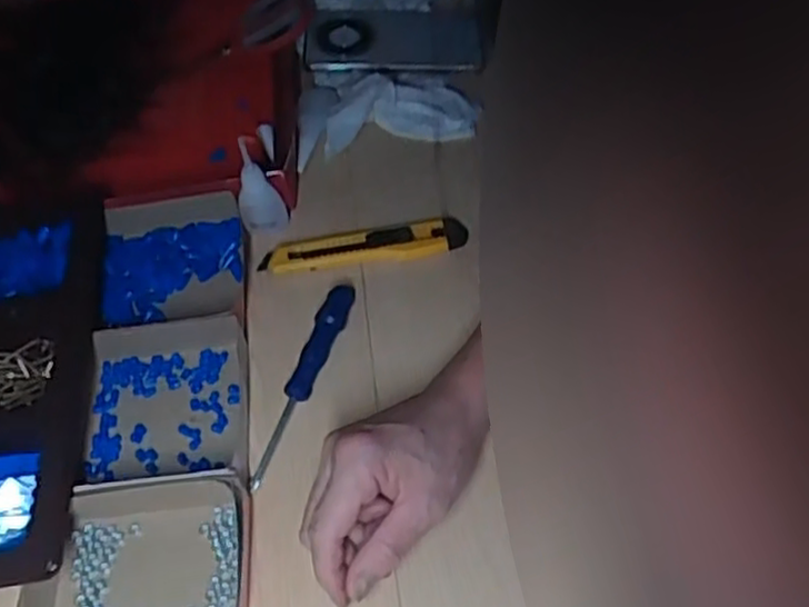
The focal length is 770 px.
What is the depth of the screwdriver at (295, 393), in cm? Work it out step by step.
Opposite edges: (351, 285), (249, 488)
Physical size across the view ≈ 15.6 cm
Apparent size = √((351 - 249)² + (488 - 285)²) = 227 px
Depth = focal length · physical size / apparent size = 770 · 15.6 / 227 = 52.9 cm
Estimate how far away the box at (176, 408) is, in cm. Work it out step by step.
Opposite edges: (165, 322), (165, 475)
Physical size across the view ≈ 10.3 cm
Apparent size = 475 - 322 = 153 px
Depth = focal length · physical size / apparent size = 770 · 10.3 / 153 = 51.8 cm
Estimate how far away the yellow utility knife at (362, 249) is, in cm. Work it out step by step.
Opposite edges: (258, 265), (468, 230)
Physical size across the view ≈ 16.7 cm
Apparent size = √((468 - 258)² + (265 - 230)²) = 213 px
Depth = focal length · physical size / apparent size = 770 · 16.7 / 213 = 60.4 cm
